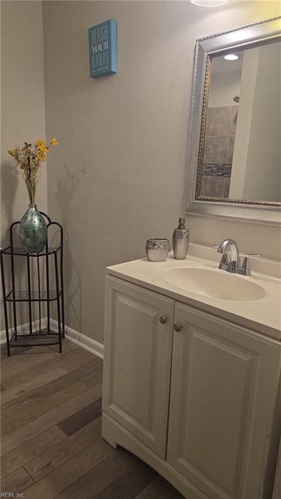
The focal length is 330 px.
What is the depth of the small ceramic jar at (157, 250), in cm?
145.9
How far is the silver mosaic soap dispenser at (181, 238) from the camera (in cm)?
149.5
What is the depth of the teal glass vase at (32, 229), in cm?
202.7
